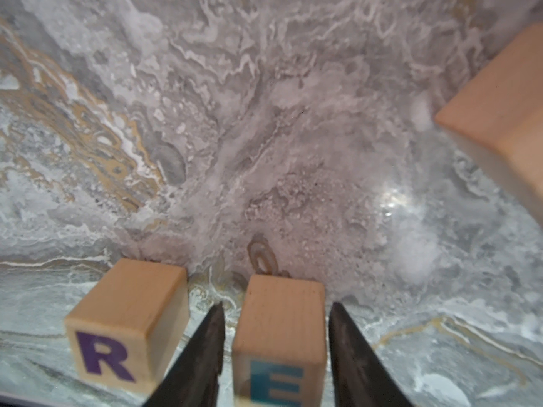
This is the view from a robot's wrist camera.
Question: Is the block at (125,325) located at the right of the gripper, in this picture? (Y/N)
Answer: N

